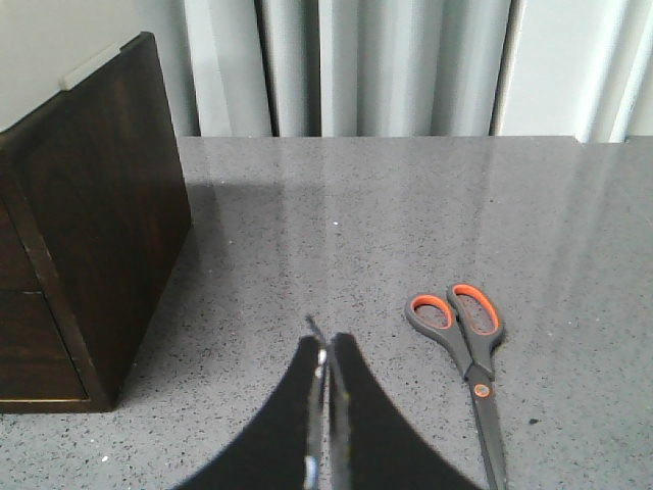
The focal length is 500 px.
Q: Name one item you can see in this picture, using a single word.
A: Scissors
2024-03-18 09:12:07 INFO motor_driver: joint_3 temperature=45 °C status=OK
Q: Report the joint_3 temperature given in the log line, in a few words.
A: 45 °C
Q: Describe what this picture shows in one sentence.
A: A pair of grey and orange scissors lies on a speckled grey surface, with a dark wooden cabinet on the left and pale vertical folds or panels behind.
Q: Depth estimate for the dark wooden cabinet at (101, 204), please.
A: 13.5 inches.
Q: Which is closer: the spot at pixel (95, 354), the scissors at (472, 353)?
A: The spot at pixel (95, 354).
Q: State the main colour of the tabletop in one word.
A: Grey
